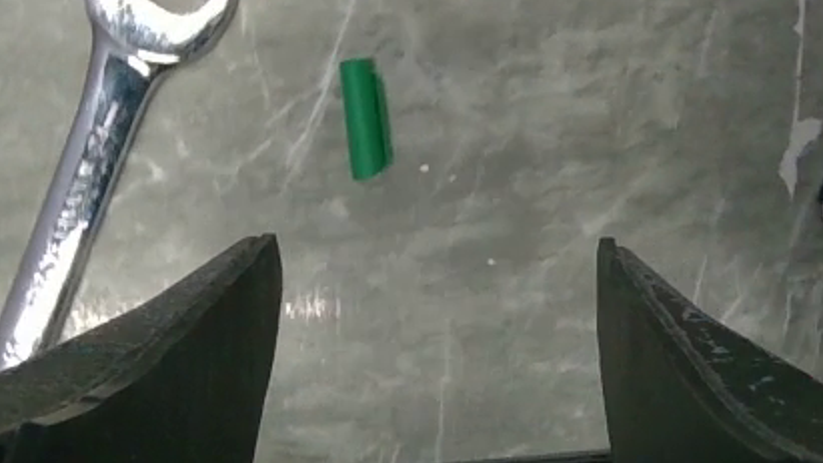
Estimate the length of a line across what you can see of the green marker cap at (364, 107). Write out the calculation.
Actual size ≈ 4.1 cm
Edge pixels: (359, 58), (373, 175)
Apparent size = √((373 - 359)² + (175 - 58)²) = 118 px
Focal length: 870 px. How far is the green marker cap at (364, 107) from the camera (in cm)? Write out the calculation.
Depth = focal length × actual size / apparent size = 870 × 4.1 / 118 = 30.2 cm
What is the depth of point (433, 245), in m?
0.32
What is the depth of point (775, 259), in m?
0.35
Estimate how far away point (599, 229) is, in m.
0.34
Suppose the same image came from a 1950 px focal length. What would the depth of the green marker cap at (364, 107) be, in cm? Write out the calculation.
Depth = focal length × actual size / apparent size = 1950 × 4.1 / 118 = 67.8 cm
